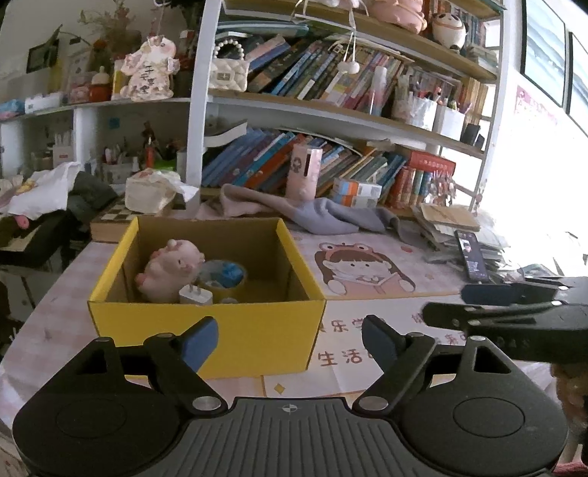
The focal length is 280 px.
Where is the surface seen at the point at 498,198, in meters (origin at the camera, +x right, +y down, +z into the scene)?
(1.099, -0.228, 1.225)

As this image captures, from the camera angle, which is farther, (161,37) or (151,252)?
(161,37)

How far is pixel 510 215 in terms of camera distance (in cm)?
126.4

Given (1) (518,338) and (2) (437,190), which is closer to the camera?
(1) (518,338)

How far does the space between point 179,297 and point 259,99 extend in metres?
0.587

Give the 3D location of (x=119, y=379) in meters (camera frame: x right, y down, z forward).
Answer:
(-0.048, 0.038, 0.060)

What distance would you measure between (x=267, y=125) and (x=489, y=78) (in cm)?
83.7

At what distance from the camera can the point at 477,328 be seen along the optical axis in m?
0.127

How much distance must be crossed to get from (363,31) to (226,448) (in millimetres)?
941

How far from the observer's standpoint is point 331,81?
2.419ft

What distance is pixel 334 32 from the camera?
62.4 centimetres

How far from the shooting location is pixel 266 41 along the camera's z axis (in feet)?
2.140

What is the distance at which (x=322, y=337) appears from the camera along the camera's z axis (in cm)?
39.1

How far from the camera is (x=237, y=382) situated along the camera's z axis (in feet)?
0.975

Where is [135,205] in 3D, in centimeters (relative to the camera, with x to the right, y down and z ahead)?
(-34.8, -7.7, 55.2)

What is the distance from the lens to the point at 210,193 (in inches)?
30.23

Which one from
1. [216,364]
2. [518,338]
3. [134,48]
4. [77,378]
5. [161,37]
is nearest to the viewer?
[77,378]

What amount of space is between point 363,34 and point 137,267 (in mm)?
855

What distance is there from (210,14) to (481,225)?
3.326 feet

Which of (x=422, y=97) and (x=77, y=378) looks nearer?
(x=77, y=378)

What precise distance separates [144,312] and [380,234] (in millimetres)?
696

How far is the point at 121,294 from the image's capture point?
0.303 m

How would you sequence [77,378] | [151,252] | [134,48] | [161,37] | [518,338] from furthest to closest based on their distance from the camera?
[134,48] > [161,37] > [151,252] > [518,338] > [77,378]
